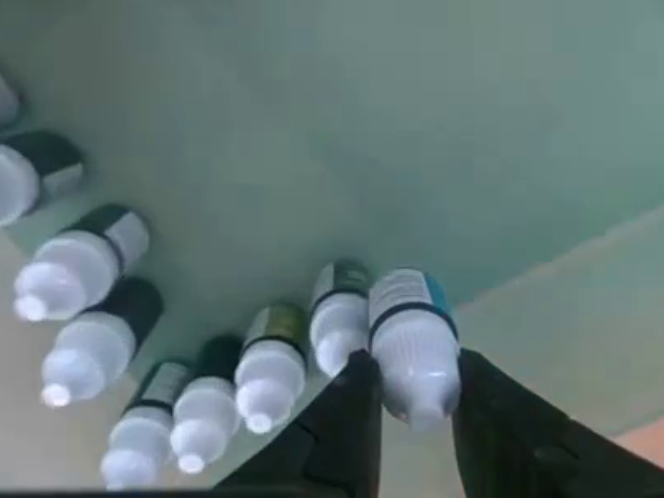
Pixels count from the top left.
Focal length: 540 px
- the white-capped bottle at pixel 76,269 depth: 4.8 inches
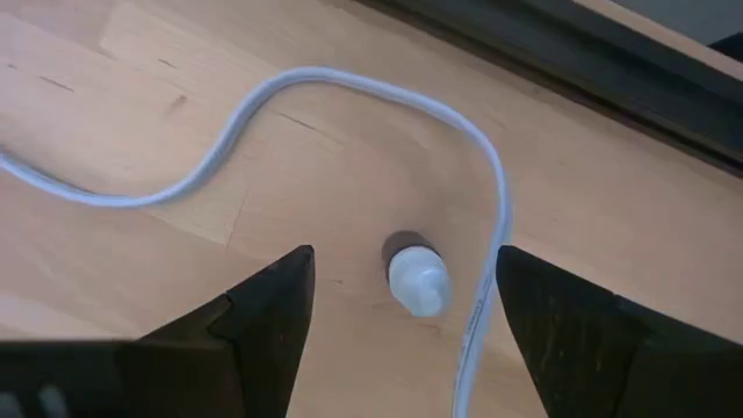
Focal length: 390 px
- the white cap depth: 4.5 inches
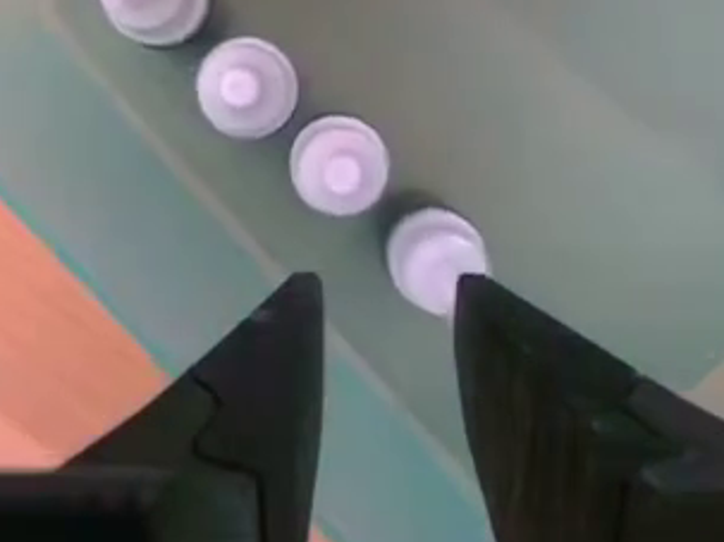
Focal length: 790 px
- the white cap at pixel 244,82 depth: 5.4 inches
